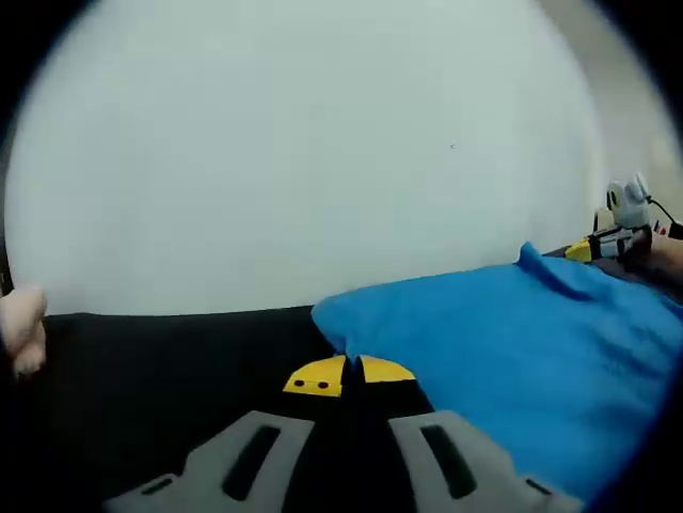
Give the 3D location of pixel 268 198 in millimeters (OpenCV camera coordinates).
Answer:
(-68, -51, 185)

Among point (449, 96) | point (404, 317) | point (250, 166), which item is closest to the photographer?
point (404, 317)

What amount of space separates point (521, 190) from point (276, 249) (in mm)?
389

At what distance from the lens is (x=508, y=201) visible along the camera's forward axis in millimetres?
283

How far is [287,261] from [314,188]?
0.233ft

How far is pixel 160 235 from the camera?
0.520 feet

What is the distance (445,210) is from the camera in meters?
0.246

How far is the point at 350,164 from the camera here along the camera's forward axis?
19.9 cm

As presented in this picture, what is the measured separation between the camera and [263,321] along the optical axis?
0.613 feet

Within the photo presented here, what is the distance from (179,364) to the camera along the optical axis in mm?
116

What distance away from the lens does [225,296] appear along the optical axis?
19.5 cm

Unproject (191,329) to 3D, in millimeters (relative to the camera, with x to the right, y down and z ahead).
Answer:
(-139, 65, 160)

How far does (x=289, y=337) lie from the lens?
0.546 feet

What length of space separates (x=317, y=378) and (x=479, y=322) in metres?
0.129

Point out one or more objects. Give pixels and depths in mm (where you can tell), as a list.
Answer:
- black table [161, 353]
- blue cloth [512, 342]: 126 mm

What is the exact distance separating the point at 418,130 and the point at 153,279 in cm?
32.0

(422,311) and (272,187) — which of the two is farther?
(272,187)

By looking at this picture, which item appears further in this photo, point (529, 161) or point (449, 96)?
point (529, 161)
